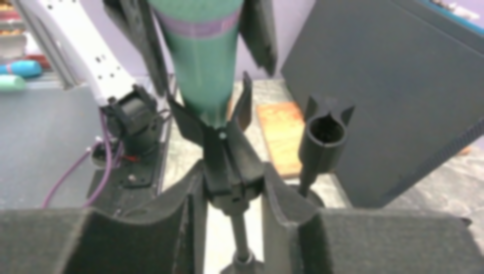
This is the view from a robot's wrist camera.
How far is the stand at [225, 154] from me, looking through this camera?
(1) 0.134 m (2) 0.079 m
(1)
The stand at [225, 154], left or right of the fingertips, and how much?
Left: 0.006 m
